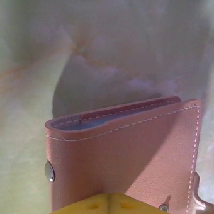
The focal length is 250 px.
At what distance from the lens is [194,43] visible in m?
0.14

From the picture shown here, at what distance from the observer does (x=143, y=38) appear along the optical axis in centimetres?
11.0

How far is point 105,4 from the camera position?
0.305 ft

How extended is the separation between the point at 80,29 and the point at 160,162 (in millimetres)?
63

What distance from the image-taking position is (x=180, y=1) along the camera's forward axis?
0.12 m

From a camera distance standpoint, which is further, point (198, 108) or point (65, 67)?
point (198, 108)

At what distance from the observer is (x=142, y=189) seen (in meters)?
0.10

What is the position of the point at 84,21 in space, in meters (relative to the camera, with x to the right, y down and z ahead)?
(-0.008, -0.030, 0.089)

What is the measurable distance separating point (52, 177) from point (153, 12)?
8.1cm

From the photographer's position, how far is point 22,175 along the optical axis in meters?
0.09

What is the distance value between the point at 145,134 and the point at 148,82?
0.03m

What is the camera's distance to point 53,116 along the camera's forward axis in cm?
8.9

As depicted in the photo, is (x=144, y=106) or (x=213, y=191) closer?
(x=144, y=106)

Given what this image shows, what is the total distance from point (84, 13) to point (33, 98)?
0.04 m

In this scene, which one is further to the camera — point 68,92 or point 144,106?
point 144,106

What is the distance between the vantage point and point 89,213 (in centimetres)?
7.3

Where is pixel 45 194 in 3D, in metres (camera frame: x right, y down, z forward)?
(-0.023, 0.033, 0.093)

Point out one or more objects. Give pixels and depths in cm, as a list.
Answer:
- tan-brown leather wallet (121, 149): 9.0 cm
